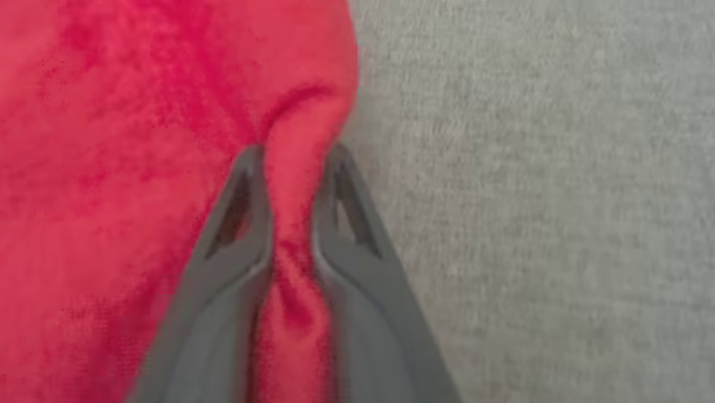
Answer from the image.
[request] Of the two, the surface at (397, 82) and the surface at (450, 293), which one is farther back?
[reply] the surface at (397, 82)
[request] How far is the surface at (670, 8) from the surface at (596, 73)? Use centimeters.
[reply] 3.4 centimetres
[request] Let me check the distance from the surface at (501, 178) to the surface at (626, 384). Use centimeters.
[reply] 4.6 centimetres
